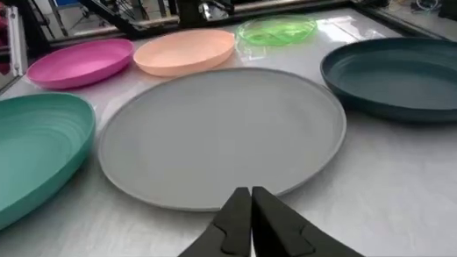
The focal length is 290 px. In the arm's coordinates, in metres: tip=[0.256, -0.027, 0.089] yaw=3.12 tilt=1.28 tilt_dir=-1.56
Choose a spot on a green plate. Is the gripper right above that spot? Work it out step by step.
Green plate: pixel (16, 143)
Where the gripper would land: below the image
Gap right in the image: about -0.289 m
Gap up in the image: about 0.226 m
Image right, in the arm's axes = (cos(yaw), sin(yaw)) = (cos(3.12), sin(3.12)) = (-1.000, 0.022)
Image up, in the arm's axes = (-sin(yaw), cos(yaw)) = (-0.022, -1.000)
Move = gap right * image right + gap up * image up = -0.289 * (-1.000, 0.022) + 0.226 * (-0.022, -1.000) = (0.284, -0.232) m
Target = tip + move = (0.256, -0.027) + (0.284, -0.232) = (0.540, -0.259) m
Distance to move = sqrt(0.284^2 + (-0.232)^2) = 0.367 m
Lined up (within 0.02 m)? 0.367 >= 0.02, so no
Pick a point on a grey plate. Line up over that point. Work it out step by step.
Grey plate: pixel (229, 128)
Where the gripper would land: below the image
Gap right in the image: about -0.011 m
Gap up in the image: about 0.203 m
Image right, in the arm's axes = (cos(yaw), sin(yaw)) = (cos(3.12), sin(3.12)) = (-1.000, 0.022)
Image up, in the arm's axes = (-sin(yaw), cos(yaw)) = (-0.022, -1.000)
Move = gap right * image right + gap up * image up = -0.011 * (-1.000, 0.022) + 0.203 * (-0.022, -1.000) = (0.007, -0.203) m
Target = tip + move = (0.256, -0.027) + (0.007, -0.203) = (0.263, -0.230) m
Distance to move = sqrt(0.007^2 + (-0.203)^2) = 0.203 m
Lined up before moving (within 0.02 m)? 0.203 >= 0.02, so no
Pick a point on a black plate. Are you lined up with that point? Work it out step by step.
Black plate: pixel (406, 79)
Where the gripper would land: below the image
Gap right in the image: about 0.216 m
Gap up in the image: about 0.271 m
Image right, in the arm's axes = (cos(yaw), sin(yaw)) = (cos(3.12), sin(3.12)) = (-1.000, 0.022)
Image up, in the arm's axes = (-sin(yaw), cos(yaw)) = (-0.022, -1.000)
Move = gap right * image right + gap up * image up = 0.216 * (-1.000, 0.022) + 0.271 * (-0.022, -1.000) = (-0.222, -0.266) m
Target = tip + move = (0.256, -0.027) + (-0.222, -0.266) = (0.034, -0.293) m
Distance to move = sqrt((-0.222)^2 + (-0.266)^2) = 0.346 m
Lined up (within 0.02 m)? 0.346 >= 0.02, so no
